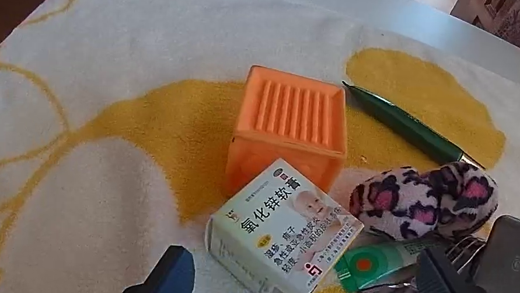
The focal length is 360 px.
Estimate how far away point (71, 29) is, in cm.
24.0
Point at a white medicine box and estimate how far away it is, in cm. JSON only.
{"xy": [281, 240], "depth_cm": 13.9}
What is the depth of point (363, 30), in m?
0.35
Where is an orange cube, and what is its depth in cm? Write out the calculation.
Position in the image: (287, 129)
Endpoints: (234, 126), (346, 151)
Size in pixels = sqrt((346 - 234)^2 + (151 - 126)^2) = 115 px
Real size ≈ 5.4 cm
Distance from the camera = focal length * real size / size in pixels = 360 * 5.4 / 115 = 16.9 cm
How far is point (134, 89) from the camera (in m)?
0.22
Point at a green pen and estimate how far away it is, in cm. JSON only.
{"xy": [409, 123], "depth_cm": 25.4}
